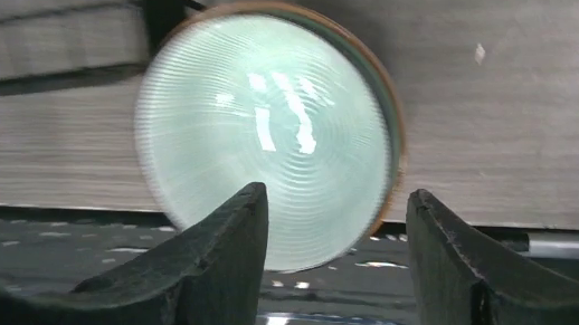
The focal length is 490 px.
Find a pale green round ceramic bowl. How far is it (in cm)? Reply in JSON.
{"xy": [267, 107], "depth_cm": 24.1}
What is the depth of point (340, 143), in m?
0.23
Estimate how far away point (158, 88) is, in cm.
21.4
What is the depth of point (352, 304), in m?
0.30
